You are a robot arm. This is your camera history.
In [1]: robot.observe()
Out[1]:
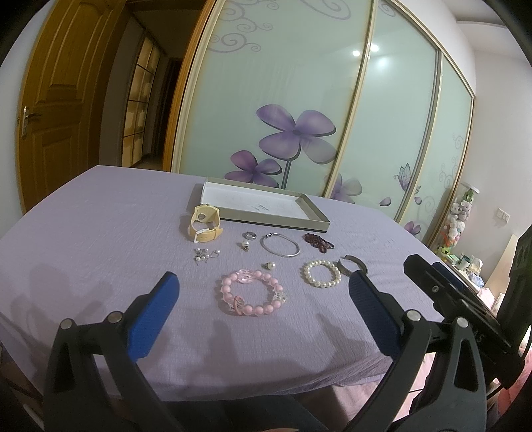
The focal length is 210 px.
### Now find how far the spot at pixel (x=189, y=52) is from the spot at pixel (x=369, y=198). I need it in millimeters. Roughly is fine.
1378

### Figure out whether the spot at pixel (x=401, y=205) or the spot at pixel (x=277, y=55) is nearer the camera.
spot at pixel (x=277, y=55)

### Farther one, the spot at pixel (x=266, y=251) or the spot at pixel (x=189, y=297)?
spot at pixel (x=266, y=251)

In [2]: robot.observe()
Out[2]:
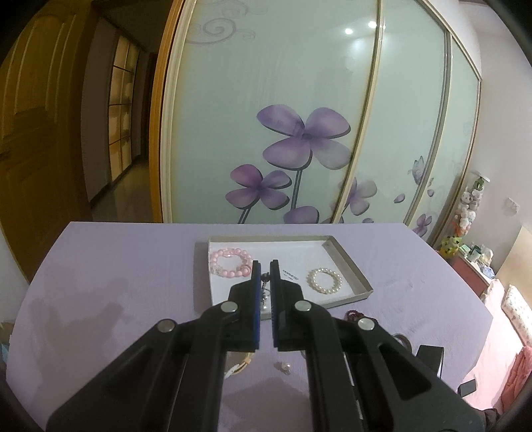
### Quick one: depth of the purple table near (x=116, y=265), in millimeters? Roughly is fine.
309

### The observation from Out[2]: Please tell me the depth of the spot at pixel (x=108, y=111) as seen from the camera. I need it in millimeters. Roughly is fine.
1619

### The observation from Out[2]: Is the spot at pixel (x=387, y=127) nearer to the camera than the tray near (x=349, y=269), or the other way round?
tray near (x=349, y=269)

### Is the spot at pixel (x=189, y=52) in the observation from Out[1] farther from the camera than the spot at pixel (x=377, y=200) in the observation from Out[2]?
no

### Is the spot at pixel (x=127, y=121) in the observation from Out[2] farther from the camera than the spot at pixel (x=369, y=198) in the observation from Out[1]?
yes

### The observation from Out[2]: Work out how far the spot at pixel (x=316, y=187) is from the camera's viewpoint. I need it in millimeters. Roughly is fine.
922

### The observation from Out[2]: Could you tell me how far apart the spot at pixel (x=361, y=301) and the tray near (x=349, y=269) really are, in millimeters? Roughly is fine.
82

